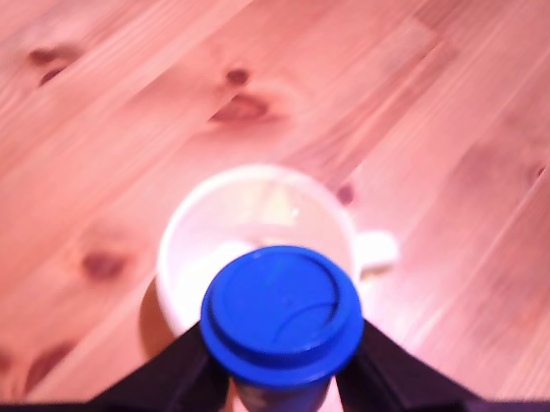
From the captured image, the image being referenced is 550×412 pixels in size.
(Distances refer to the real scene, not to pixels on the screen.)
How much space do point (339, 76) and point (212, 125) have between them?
0.10 m

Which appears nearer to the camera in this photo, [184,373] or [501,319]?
[184,373]

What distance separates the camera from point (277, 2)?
354 millimetres

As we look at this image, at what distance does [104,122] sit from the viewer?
0.986 feet

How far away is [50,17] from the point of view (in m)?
0.33

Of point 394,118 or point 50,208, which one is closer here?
point 50,208

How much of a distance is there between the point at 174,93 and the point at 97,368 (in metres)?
0.18

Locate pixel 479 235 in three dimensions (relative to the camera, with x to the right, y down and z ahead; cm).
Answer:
(12.9, 1.9, 30.1)

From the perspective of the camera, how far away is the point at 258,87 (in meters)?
0.32

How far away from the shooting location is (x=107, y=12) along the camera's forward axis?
13.13 inches

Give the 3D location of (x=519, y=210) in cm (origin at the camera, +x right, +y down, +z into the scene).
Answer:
(16.0, 0.3, 31.1)

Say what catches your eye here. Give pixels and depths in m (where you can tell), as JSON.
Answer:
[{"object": "blue capsule", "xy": [280, 313], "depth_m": 0.092}, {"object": "cup", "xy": [185, 238]}]

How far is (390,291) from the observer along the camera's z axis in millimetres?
280

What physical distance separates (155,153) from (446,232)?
193 mm

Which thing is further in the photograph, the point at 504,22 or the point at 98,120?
the point at 504,22

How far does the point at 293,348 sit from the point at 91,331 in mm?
202

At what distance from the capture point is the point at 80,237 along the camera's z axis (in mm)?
270

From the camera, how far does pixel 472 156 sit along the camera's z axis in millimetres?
323
